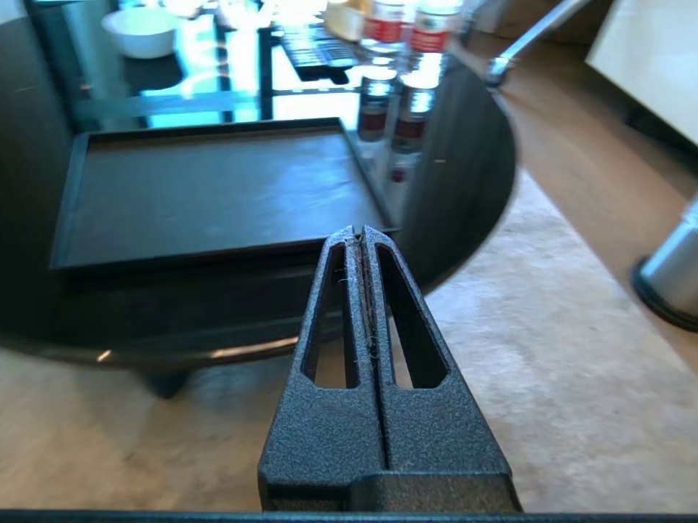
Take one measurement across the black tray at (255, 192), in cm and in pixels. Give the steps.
True size ≈ 37.6 cm
Endpoints: (61, 206), (372, 184)
Size in pixels = √((372 - 61)² + (206 - 184)²) = 312 px
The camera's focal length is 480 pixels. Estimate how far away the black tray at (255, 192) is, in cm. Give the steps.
Depth = focal length × true size / size in pixels = 480 × 37.6 / 312 = 57.8 cm
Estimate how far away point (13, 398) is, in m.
0.860
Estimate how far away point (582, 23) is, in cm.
211.7
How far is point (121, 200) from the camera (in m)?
0.575
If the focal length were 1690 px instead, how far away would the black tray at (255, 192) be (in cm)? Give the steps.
Depth = focal length × true size / size in pixels = 1690 × 37.6 / 312 = 203.7 cm
